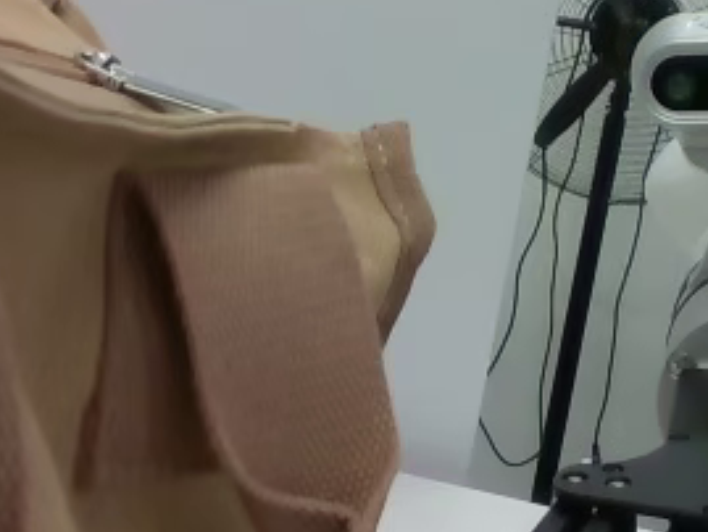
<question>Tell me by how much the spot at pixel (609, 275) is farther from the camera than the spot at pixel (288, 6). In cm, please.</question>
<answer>151 centimeters</answer>
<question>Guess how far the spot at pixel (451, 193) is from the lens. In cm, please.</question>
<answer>85 centimeters</answer>
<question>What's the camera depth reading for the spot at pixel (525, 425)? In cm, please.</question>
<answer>252 centimeters</answer>
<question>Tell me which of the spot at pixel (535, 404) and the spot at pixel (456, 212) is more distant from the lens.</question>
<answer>the spot at pixel (535, 404)</answer>
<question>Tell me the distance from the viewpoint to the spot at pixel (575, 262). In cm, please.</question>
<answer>242 centimeters</answer>
